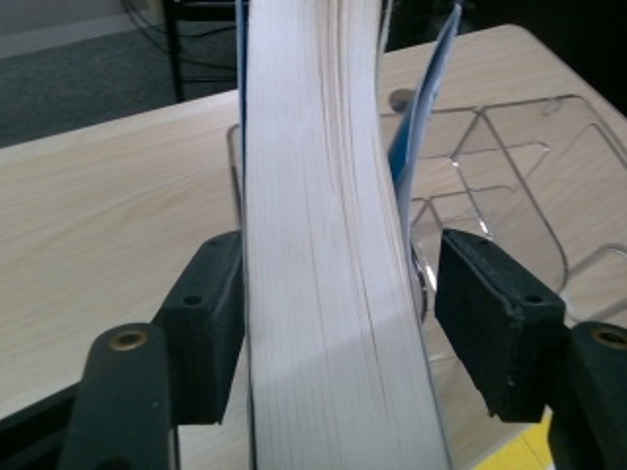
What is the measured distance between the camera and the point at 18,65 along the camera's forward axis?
4.200 ft

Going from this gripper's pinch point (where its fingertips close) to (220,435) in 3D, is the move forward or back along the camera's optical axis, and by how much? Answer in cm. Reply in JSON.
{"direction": "forward", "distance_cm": 17.1}

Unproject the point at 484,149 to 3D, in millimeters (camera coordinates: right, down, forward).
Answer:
(186, -92, 465)

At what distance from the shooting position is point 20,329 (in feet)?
0.971

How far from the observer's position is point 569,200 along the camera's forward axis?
447 mm

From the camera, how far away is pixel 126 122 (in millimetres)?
405

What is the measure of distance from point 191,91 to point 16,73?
52.1 centimetres

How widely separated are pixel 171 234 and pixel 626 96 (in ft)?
2.563

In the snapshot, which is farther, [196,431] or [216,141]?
[216,141]

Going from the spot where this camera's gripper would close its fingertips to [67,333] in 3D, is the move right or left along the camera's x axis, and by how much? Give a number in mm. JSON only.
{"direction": "left", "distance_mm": 184}

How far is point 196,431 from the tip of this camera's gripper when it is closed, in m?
0.228

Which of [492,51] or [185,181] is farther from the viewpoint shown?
[492,51]

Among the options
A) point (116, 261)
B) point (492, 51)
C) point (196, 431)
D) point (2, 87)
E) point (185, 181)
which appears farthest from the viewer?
point (2, 87)

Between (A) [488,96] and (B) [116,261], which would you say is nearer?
(B) [116,261]

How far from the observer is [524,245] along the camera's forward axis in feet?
1.336

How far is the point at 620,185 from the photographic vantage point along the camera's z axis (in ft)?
1.547

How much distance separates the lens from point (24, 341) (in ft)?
0.960

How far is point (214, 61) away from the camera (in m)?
1.436

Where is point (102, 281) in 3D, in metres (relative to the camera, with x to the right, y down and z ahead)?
(-0.163, 0.036, 0.324)

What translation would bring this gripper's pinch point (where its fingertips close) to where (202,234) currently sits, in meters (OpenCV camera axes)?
(-0.101, -0.008, 0.245)

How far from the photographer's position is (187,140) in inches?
16.00

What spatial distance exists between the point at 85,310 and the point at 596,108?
0.607 meters

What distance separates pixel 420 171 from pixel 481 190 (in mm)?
65

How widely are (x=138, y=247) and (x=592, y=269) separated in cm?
41.4

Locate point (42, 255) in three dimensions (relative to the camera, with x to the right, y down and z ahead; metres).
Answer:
(-0.212, 0.016, 0.326)

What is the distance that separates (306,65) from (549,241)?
1.231 ft

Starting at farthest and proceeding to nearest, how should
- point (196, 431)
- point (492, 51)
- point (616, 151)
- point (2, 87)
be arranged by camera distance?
point (2, 87)
point (492, 51)
point (616, 151)
point (196, 431)
